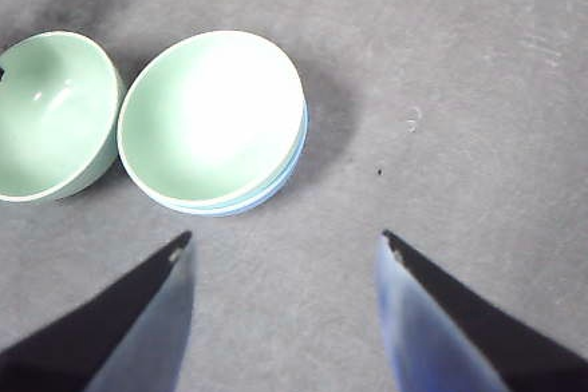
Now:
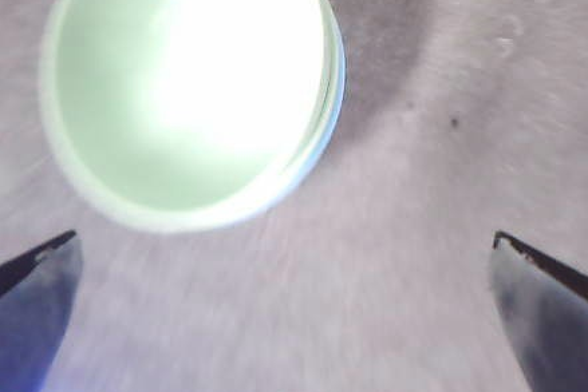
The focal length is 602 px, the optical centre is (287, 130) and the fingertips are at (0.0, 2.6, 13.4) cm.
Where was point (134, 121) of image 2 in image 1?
[166, 154]
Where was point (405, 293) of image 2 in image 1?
[345, 284]
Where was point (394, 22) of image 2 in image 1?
[340, 109]
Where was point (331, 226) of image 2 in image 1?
[295, 241]
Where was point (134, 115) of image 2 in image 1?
[166, 151]
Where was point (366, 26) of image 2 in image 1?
[321, 111]
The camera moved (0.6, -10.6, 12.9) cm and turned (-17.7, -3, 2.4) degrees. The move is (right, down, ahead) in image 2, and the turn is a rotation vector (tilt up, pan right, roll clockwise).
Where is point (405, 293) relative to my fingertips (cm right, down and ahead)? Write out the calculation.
Match in image 1: (345, 284)
Lens distortion: small
Without the rotation = (345, 284) rotated by (17.7, 3, -2.4) degrees = (377, 92)
Shift in y = 92 - 293 = -201 px
Pixels from centre = 92 - 130 = -38 px
Depth = (focal length * move down - pixels from centre * move ahead) / shift = (602 * (-10.6) - (-38) * 12.9) / (-201) = (-6381.2 - (-490.2)) / (-201) = -5891 / (-201) = 29.3 cm
Right of the camera = (x - centre x) * depth / focal length = (405 - 287) * 29.3 / 602 = 5.7 cm
Down from the camera = (y - centre y) * depth / focal length = (293 - 130) * 29.3 / 602 = 7.9 cm
From the fingertips = (right, down, depth) - fingertips = (5.7, 7.9, 29.3) - (0.0, 2.6, 13.4) = (5.7, 5.3, 15.9) cm
Would closing now pinch that exact spot? no
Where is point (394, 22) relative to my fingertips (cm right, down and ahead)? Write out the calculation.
Match in image 1: (340, 109)
Lens distortion: small
Without the rotation = (340, 109) rotated by (17.7, 3, -2.4) degrees = (371, -89)
Shift in y = -89 - 22 = -111 px
Pixels from centre = -89 - 130 = -219 px
Depth = (focal length * move down - pixels from centre * move ahead) / shift = (602 * (-10.6) - (-219) * 12.9) / (-111) = (-6381.2 - (-2825.1)) / (-111) = -3556.1 / (-111) = 32.0 cm
Right of the camera = (x - centre x) * depth / focal length = (394 - 287) * 32.0 / 602 = 5.7 cm
Down from the camera = (y - centre y) * depth / focal length = (22 - 130) * 32.0 / 602 = -5.7 cm
From the fingertips = (right, down, depth) - fingertips = (5.7, -5.7, 32.0) - (0.0, 2.6, 13.4) = (5.7, -8.3, 18.6) cm
Would closing now pinch that exact spot? no
